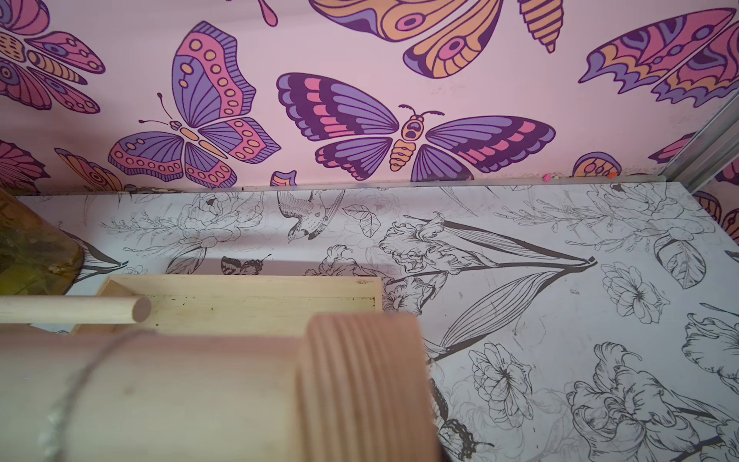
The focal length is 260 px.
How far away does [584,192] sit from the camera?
36.4 centimetres

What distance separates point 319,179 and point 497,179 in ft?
0.94

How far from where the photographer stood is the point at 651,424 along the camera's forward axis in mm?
217

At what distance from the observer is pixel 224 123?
0.38 metres

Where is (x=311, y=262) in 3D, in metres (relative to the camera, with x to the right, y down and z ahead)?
(-0.067, 0.044, 0.339)

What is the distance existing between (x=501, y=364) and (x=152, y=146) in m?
0.55

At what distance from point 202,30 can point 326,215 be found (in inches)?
9.81

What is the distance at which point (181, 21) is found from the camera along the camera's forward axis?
11.44 inches

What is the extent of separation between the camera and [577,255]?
0.31 meters

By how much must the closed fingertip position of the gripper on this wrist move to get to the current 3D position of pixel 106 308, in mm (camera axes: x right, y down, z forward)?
(-146, -7, 52)

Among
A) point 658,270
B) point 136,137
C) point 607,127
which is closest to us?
point 658,270

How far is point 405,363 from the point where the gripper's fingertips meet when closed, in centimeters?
2.7

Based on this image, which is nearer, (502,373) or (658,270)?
(502,373)

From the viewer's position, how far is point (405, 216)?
37.0 centimetres

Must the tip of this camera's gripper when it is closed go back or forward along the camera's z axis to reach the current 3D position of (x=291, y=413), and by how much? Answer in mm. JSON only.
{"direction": "back", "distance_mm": 30}

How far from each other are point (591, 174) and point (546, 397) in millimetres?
333

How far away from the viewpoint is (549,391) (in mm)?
236

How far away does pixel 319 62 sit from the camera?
12.33 inches

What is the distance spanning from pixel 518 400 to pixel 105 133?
62.6 cm

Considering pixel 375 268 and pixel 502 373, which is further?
pixel 375 268

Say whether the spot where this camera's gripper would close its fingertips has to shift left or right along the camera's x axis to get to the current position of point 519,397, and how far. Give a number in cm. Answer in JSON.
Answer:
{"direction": "right", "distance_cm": 14.2}

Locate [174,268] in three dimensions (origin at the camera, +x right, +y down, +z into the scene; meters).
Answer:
(-0.255, 0.054, 0.352)

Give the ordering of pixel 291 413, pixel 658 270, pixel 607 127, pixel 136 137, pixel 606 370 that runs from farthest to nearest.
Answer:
pixel 136 137, pixel 607 127, pixel 658 270, pixel 606 370, pixel 291 413

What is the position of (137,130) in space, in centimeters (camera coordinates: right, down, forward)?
(-34.1, -13.5, 39.3)

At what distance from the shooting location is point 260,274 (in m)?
0.34

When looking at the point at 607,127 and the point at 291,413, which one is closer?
the point at 291,413

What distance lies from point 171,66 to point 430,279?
1.326ft
